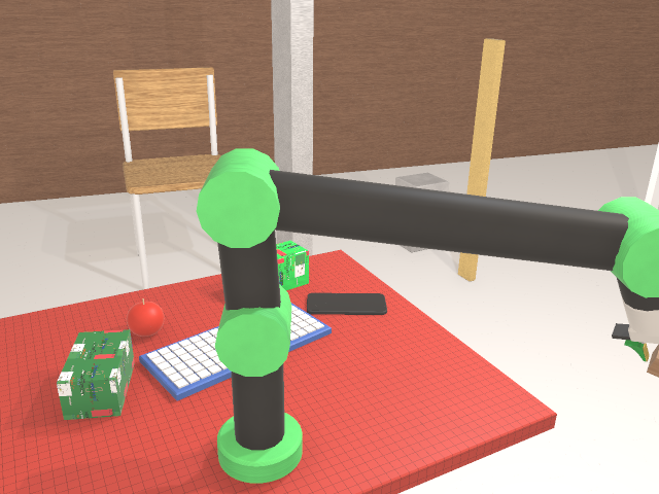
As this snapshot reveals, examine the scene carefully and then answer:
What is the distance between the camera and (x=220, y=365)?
3.124 feet

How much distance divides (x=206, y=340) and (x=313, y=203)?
482mm

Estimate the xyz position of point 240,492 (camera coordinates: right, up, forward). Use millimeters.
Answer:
(-109, -301, 739)

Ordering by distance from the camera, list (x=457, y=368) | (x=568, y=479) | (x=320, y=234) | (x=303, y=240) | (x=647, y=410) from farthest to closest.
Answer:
(x=303, y=240), (x=647, y=410), (x=568, y=479), (x=457, y=368), (x=320, y=234)

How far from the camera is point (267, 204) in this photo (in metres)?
0.612

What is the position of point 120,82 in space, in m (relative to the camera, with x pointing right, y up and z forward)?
(-0.876, 0.690, 2.538)

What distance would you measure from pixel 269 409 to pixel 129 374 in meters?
0.310

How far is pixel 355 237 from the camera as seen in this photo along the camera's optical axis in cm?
64.8

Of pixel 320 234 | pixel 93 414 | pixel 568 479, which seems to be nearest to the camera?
pixel 320 234

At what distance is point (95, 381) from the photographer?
0.836 metres

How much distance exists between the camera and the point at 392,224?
0.632m

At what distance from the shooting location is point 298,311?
1.113 metres

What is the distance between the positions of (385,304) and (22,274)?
2101 millimetres

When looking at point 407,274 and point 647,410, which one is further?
point 407,274

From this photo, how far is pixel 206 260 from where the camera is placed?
2823mm

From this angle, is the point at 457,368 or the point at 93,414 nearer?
the point at 93,414

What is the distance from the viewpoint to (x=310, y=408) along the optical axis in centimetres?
88.8

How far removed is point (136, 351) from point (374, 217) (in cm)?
57.3

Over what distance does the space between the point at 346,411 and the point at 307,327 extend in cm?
21.3

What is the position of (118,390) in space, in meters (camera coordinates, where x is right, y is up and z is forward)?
(-0.300, -0.205, 0.861)

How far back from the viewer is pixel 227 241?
626mm

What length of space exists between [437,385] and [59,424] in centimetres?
55.6

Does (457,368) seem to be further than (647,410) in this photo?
No
